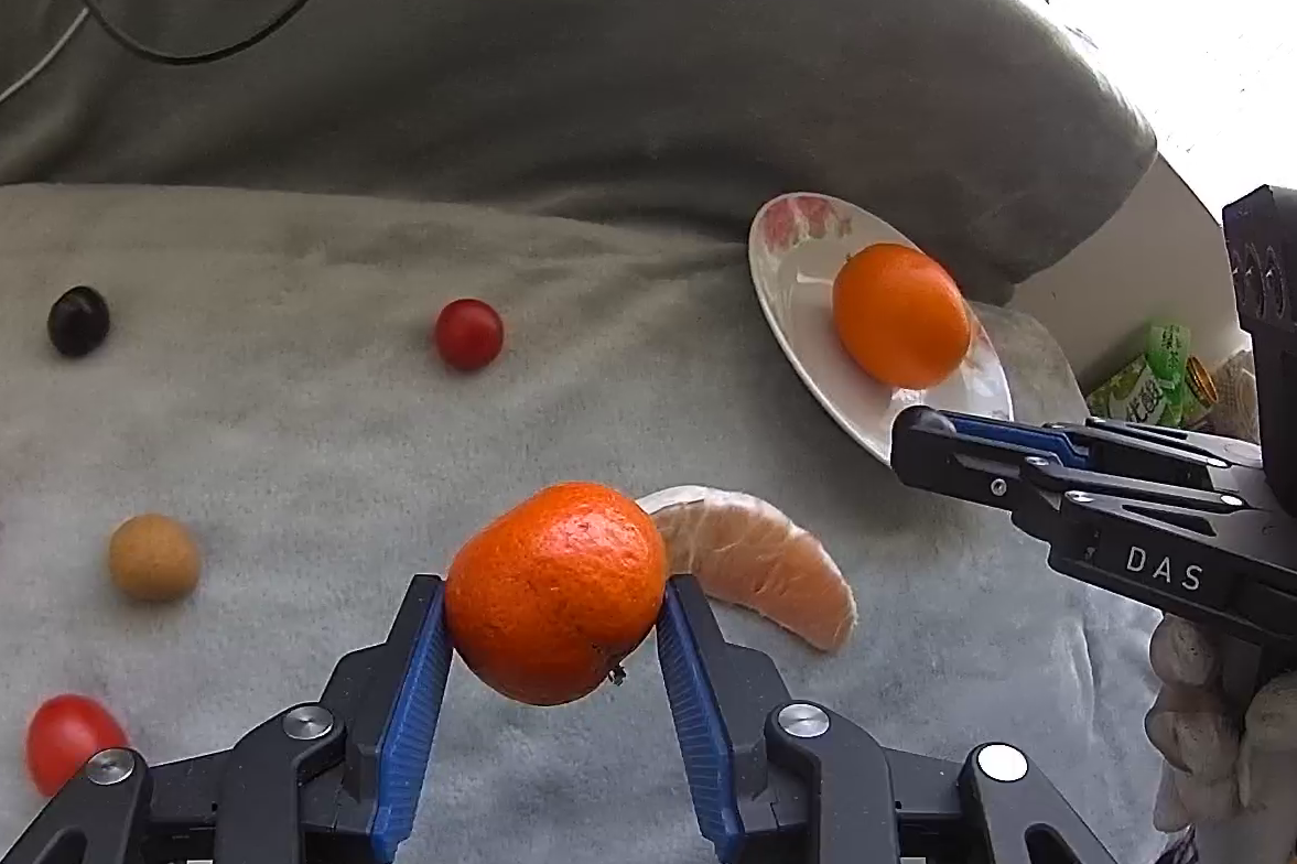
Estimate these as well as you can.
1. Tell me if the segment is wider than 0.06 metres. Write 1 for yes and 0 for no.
0
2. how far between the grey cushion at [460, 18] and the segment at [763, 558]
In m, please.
0.238 metres
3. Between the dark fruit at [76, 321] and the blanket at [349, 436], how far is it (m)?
0.106 metres
